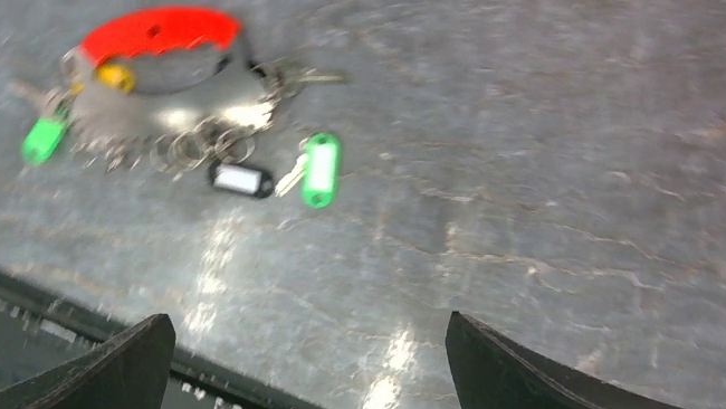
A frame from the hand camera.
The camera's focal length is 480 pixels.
Q: A pointer held at the green tag at (43, 140) should indicate the green-tagged key at (322, 148). Which way in the image does it aim horizontally, left or right?
A: Right.
Q: Which object has less sideways clearance from the picture's right border, the green-tagged key at (322, 148) or the green tag at (43, 140)?
A: The green-tagged key.
